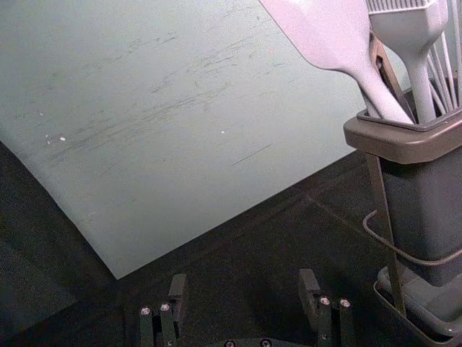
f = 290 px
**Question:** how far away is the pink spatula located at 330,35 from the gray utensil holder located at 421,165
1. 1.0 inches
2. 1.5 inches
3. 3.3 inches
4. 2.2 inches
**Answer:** 3.

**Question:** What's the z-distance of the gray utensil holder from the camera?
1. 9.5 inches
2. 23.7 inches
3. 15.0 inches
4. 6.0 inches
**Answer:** 4.

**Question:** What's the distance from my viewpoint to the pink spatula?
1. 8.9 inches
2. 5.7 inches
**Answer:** 2.

